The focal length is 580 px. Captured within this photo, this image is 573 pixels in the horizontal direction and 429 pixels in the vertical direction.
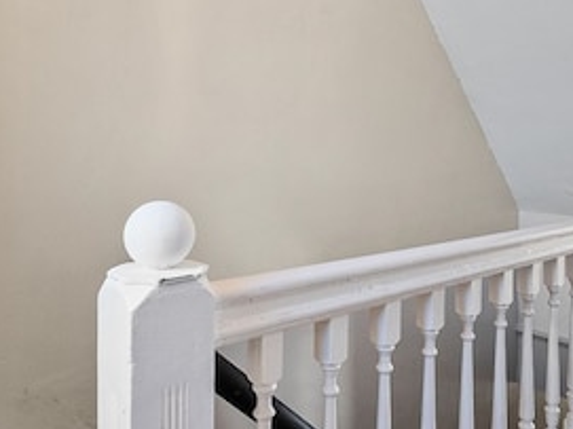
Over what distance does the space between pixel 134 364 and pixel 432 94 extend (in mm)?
1850

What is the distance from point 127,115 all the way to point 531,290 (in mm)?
1111

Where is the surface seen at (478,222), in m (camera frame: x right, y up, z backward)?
(0.87, -0.03, -2.55)

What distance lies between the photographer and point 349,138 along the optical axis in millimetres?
2005

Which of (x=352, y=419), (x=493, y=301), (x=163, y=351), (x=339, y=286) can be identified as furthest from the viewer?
(x=352, y=419)

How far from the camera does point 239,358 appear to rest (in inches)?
69.6

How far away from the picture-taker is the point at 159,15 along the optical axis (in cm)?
149

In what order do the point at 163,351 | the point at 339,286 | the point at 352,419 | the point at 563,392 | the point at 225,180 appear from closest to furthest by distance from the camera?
the point at 163,351
the point at 339,286
the point at 225,180
the point at 352,419
the point at 563,392

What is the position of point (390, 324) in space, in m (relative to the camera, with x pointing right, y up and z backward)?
(0.21, -0.21, -1.15)

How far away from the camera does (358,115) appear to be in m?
2.03

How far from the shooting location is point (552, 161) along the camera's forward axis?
2476 millimetres

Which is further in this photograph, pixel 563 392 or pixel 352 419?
pixel 563 392

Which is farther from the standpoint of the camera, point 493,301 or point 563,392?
point 563,392

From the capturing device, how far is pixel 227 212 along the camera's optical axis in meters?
1.67

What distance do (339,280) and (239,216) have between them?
73 centimetres

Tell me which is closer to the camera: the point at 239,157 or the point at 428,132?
the point at 239,157

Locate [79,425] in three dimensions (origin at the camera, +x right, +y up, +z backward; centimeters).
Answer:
(-48, -49, -144)

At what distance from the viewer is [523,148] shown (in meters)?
2.50

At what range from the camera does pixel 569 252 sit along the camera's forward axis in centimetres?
159

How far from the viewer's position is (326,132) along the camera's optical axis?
1929mm

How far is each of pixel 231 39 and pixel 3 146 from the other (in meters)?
0.68

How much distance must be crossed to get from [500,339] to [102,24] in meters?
1.22

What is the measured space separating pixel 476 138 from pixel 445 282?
57.7 inches
